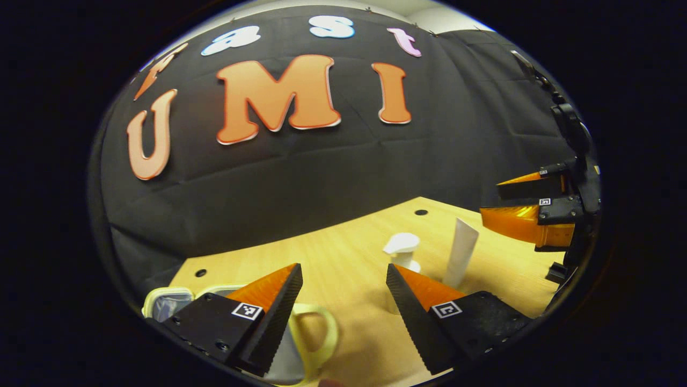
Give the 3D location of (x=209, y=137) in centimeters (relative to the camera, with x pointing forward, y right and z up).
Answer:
(37.8, -40.8, 20.6)

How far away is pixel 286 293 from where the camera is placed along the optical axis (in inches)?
3.69

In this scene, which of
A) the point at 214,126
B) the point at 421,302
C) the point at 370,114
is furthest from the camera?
the point at 370,114

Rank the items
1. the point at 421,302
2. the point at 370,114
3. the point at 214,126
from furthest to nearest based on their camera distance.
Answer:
the point at 370,114 → the point at 214,126 → the point at 421,302

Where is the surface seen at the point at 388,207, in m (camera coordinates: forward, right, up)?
(0.729, 0.203, -0.053)

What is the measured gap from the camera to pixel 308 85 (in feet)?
1.430

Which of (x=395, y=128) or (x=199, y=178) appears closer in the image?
(x=199, y=178)

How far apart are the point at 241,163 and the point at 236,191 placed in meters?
0.103

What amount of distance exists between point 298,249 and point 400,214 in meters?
0.409

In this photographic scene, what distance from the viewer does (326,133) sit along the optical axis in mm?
523

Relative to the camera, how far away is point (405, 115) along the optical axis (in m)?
0.609

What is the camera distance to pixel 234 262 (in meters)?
0.459

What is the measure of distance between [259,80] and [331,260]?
655 mm

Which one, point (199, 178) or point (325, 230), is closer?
point (199, 178)

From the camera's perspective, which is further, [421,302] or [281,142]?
[281,142]

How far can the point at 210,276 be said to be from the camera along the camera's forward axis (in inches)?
14.79

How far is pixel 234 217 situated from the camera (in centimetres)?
49.6

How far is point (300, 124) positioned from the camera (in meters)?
0.483

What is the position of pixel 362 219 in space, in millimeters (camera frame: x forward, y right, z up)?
(659, 77, -101)

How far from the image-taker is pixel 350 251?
47.6 centimetres

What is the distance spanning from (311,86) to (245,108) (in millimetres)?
220

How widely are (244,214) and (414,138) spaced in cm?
75.1

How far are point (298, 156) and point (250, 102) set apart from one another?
0.853 feet
